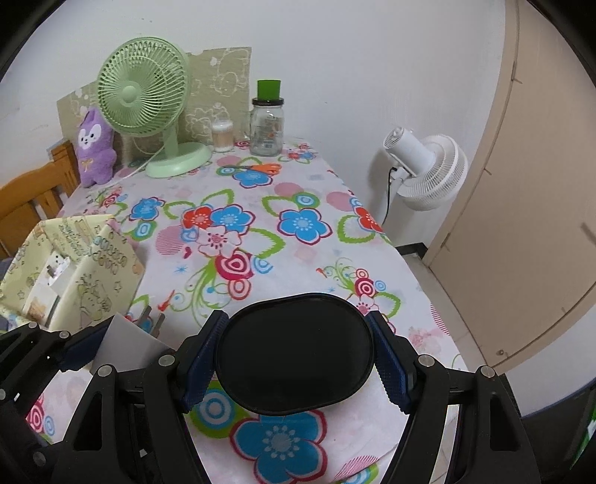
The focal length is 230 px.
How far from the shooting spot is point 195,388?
0.225 feet

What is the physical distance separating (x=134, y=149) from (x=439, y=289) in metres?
1.588

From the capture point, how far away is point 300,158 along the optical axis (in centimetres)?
51.2

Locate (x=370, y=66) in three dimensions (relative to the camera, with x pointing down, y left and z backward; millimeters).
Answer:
(-564, -222, -487)

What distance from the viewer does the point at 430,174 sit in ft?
1.885

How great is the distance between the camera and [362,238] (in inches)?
13.10

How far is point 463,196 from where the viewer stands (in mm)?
923

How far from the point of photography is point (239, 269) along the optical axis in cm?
27.3

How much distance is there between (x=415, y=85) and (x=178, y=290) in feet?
2.895

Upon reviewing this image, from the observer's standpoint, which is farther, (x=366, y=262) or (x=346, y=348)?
(x=366, y=262)

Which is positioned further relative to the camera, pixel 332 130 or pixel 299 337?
pixel 332 130

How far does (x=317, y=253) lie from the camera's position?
0.997 ft

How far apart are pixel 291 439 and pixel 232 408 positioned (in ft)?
0.196

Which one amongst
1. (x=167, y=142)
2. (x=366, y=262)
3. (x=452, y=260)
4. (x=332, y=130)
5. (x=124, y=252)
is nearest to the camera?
(x=124, y=252)

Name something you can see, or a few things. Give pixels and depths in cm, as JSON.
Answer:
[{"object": "black oval case", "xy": [294, 357], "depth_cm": 9.2}, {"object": "cloth", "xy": [290, 260], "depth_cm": 29.2}, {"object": "plug", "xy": [128, 335], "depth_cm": 9.8}]

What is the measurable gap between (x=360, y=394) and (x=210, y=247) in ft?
0.824

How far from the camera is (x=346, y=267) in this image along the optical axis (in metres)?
0.291

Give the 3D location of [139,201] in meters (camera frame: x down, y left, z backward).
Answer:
(-0.105, 0.305, -0.364)
